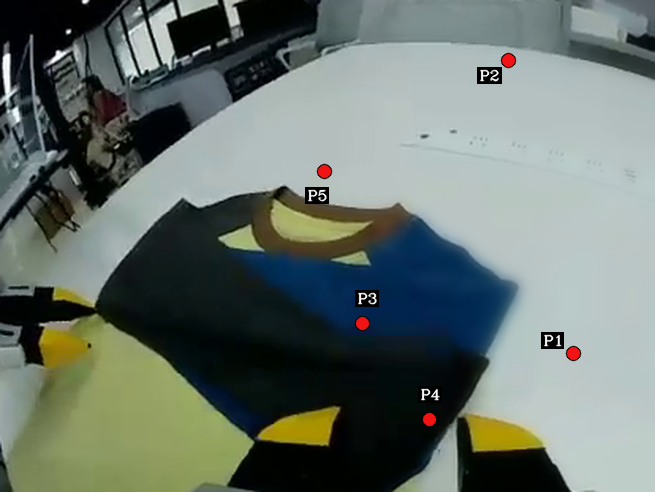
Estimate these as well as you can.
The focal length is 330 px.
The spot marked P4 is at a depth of 13.2 cm.
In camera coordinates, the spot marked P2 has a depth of 55.0 cm.
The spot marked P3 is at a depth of 18.6 cm.
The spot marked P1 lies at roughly 13.8 cm from the camera.
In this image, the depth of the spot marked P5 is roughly 33.6 cm.
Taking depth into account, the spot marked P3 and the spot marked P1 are 12.2 cm apart.
